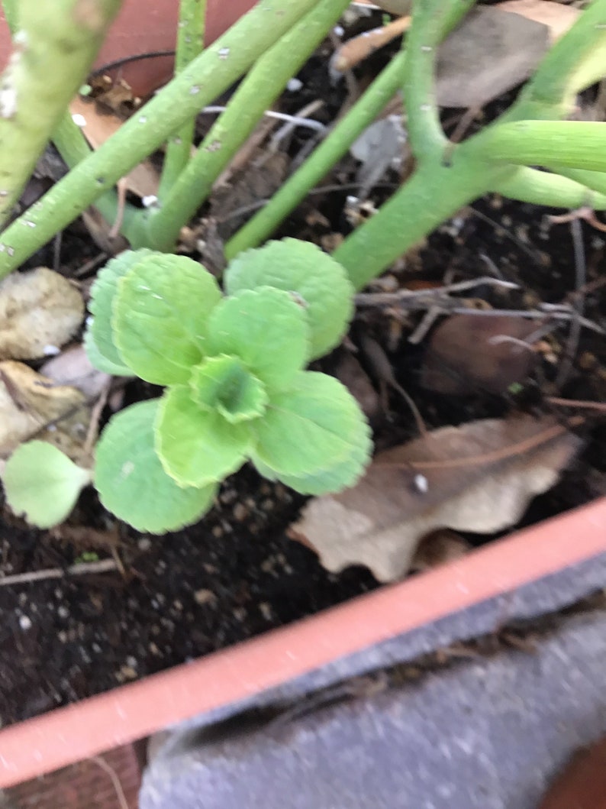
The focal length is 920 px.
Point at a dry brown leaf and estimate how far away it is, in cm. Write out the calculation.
Location: (438, 491)
Edge pixels: (307, 542), (574, 435)
Apparent size = sqrt((574 - 307)**2 + (542 - 435)**2) = 288 px
True size ~ 7.5 cm
Depth = focal length * true size / apparent size = 920 * 7.5 / 288 = 24.0 cm
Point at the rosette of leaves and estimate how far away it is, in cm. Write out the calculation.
Location: (221, 380)
Edge pixels: (110, 509), (330, 259)
Apparent size = sqrt((330 - 110)**2 + (509 - 259)**2) = 333 px
True size ~ 7.2 cm
Depth = focal length * true size / apparent size = 920 * 7.2 / 333 = 19.9 cm
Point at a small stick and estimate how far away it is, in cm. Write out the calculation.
Location: (576, 305)
Edge pixels: (562, 386), (578, 219)
Apparent size = sqrt((578 - 562)**2 + (386 - 219)**2) = 168 px
True size ~ 4.8 cm
Depth = focal length * true size / apparent size = 920 * 4.8 / 168 = 26.3 cm
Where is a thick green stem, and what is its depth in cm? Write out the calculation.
Location: (320, 160)
Edge pixels: (228, 259), (404, 56)
Apparent size = sqrt((404 - 228)**2 + (259 - 56)**2) = 269 px
True size ~ 6.9 cm
Depth = focal length * true size / apparent size = 920 * 6.9 / 269 = 23.6 cm
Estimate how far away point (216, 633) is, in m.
0.252
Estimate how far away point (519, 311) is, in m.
0.263
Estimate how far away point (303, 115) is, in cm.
28.0
